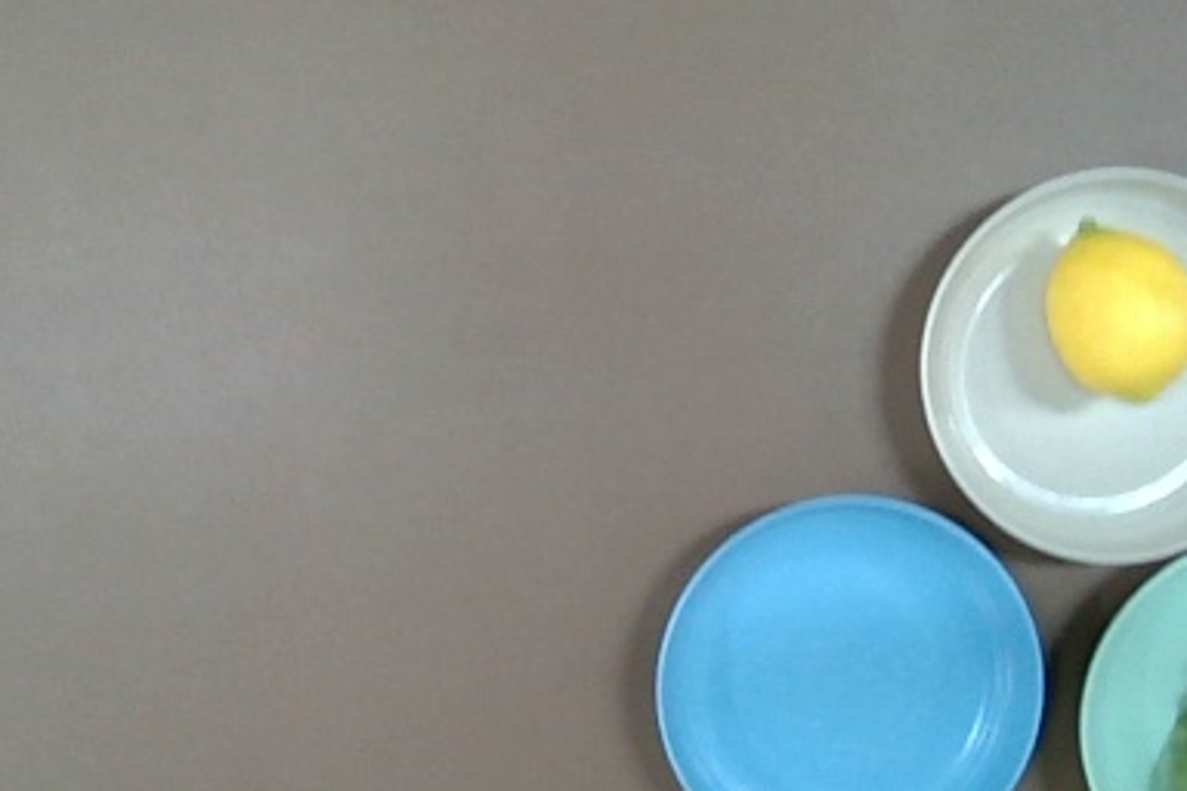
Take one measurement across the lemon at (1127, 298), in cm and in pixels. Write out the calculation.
Actual span ≈ 7.7 cm
Endpoints: (1097, 391), (1148, 239)
Span in pixels = √((1148 − 1097)² + (391 − 239)²) = 160 px
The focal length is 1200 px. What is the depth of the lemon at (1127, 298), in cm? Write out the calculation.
Distance = focal length × actual span ÷ span in pixels = 1200 × 7.7 ÷ 160 = 57.8 cm
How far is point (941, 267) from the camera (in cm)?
62.6
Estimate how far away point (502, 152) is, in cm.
62.8
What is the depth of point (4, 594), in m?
0.646
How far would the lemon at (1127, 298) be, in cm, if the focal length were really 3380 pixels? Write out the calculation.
Distance = focal length × actual span ÷ span in pixels = 3380 × 7.7 ÷ 160 = 162.7 cm
